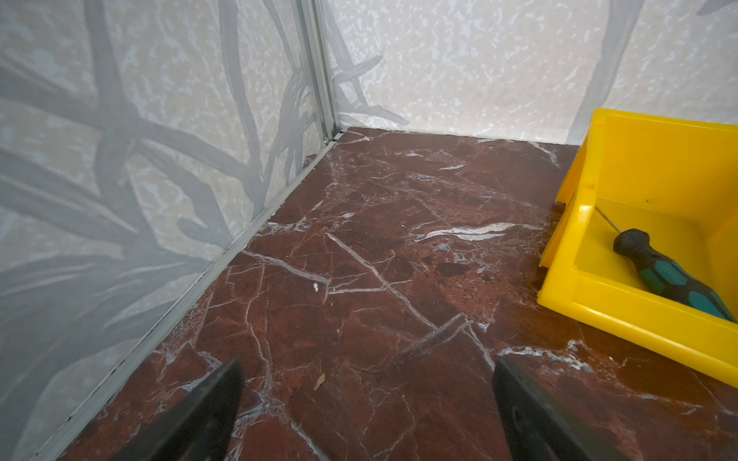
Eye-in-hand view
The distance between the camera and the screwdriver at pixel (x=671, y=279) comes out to 17.6 cm.
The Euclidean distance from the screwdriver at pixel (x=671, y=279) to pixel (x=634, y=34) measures 27.7 cm.
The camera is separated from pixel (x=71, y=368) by 21.9 cm.
